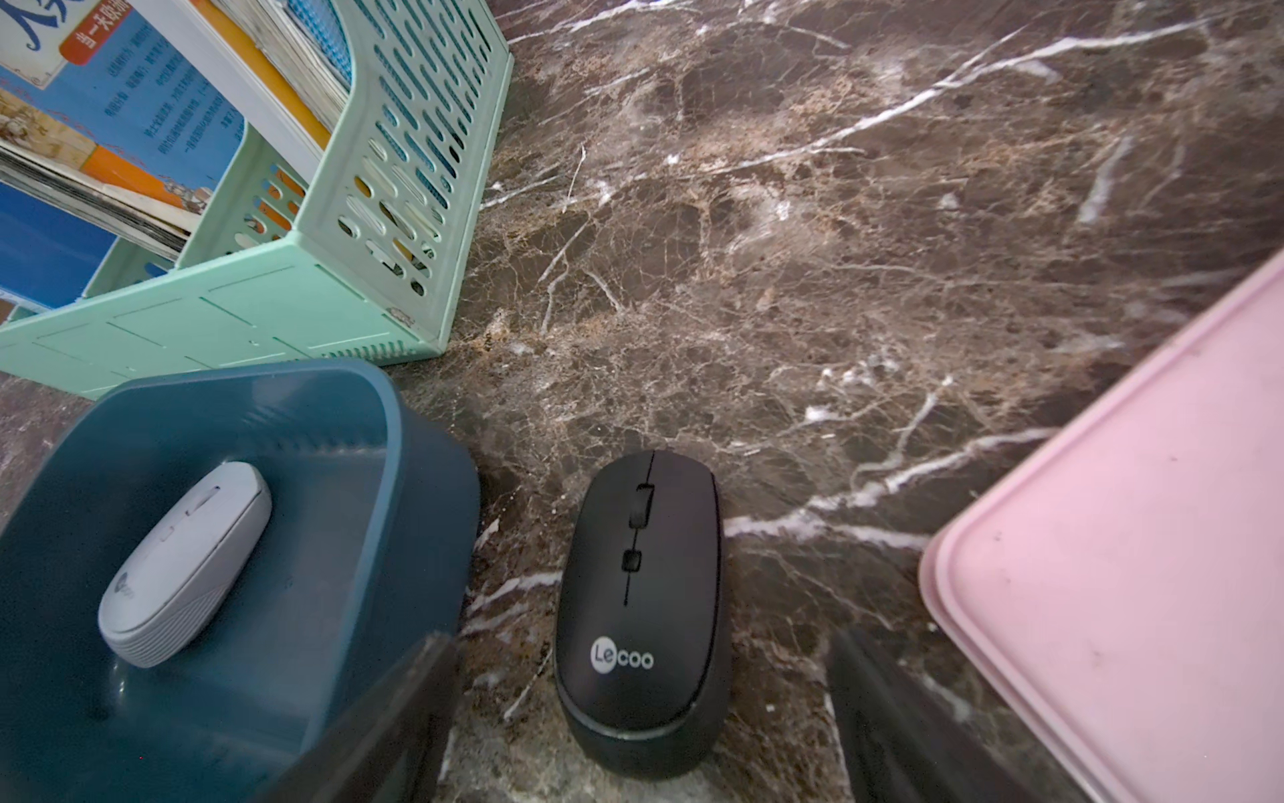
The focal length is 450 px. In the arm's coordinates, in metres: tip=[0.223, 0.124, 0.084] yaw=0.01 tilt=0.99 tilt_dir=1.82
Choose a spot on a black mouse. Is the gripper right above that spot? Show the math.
Black mouse: at (643, 611)
Spot straight below the gripper: (692, 660)
Offset right in the image ≈ -0.015 m
Offset up in the image ≈ 0.012 m
Image right, in the arm's axes = (cos(yaw), sin(yaw)) = (cos(0.01), sin(0.01)) = (1.000, 0.010)
Image up, in the arm's axes = (-sin(yaw), cos(yaw)) = (-0.010, 1.000)
Move = offset right · image right + offset up · image up = -0.015 · (1.000, 0.010) + 0.012 · (-0.010, 1.000) = (-0.015, 0.012) m
Target = tip + move = (0.223, 0.124) + (-0.015, 0.012) = (0.208, 0.136) m
Length of the move = √((-0.015)² + 0.012²) = 0.019 m
Lined up (within 0.02 m)? 0.019 < 0.02, so yes
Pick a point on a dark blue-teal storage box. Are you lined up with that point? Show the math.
Dark blue-teal storage box: at (388, 417)
Spot straight below the gripper: (692, 660)
Offset right in the image ≈ -0.095 m
Offset up in the image ≈ 0.070 m
Image right, in the arm's axes = (cos(yaw), sin(yaw)) = (cos(0.01), sin(0.01)) = (1.000, 0.010)
Image up, in the arm's axes = (-sin(yaw), cos(yaw)) = (-0.010, 1.000)
Move = offset right · image right + offset up · image up = -0.095 · (1.000, 0.010) + 0.070 · (-0.010, 1.000) = (-0.096, 0.069) m
Target = tip + move = (0.223, 0.124) + (-0.096, 0.069) = (0.127, 0.193) m
Length of the move = √((-0.096)² + 0.069²) = 0.118 m
Lined up (within 0.02 m)? 0.118 ≥ 0.02, so no
